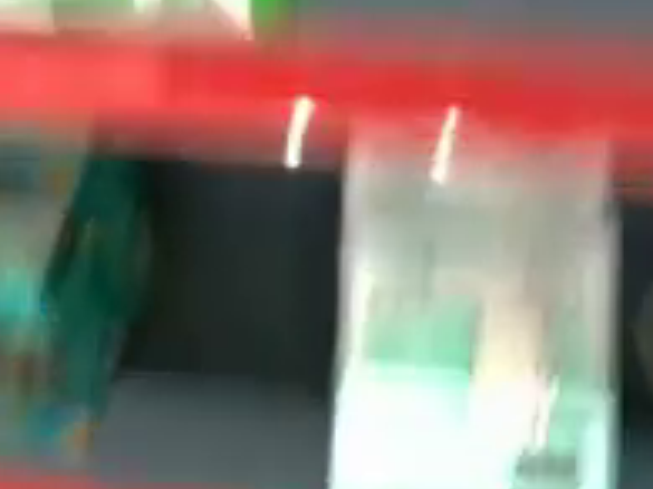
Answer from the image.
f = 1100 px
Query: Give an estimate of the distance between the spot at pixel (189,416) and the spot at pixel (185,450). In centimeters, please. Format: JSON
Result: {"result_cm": 3.3}
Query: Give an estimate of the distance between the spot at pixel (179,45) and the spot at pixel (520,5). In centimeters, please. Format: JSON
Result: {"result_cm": 13.0}
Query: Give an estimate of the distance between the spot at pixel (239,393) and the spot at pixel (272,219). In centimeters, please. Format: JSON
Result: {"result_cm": 13.4}
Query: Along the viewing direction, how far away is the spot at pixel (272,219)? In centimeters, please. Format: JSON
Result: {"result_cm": 82.7}
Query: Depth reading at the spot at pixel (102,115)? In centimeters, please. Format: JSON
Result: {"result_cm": 44.1}
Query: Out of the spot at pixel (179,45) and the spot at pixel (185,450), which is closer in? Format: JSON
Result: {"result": "spot at pixel (179,45)"}
